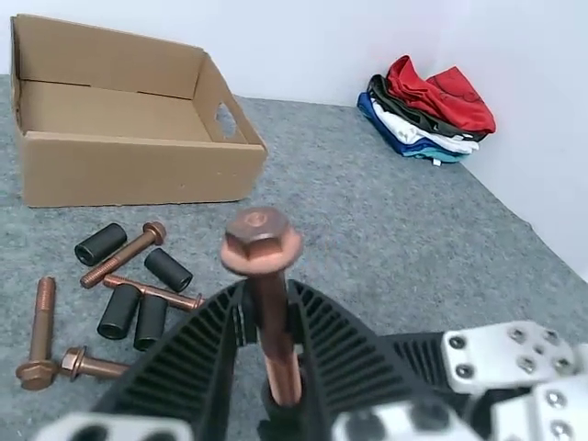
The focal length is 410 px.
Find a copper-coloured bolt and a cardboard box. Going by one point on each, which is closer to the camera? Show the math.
Copper-coloured bolt: pixel (153, 230), depth ≈ 33.2 cm
Cardboard box: pixel (115, 107), depth ≈ 44.2 cm
Depths: 33.2 < 44.2
Answer: copper-coloured bolt
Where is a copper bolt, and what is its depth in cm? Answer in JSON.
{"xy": [111, 282], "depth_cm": 29.3}
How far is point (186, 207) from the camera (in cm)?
38.3
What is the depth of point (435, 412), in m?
0.07
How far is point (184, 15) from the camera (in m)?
0.47
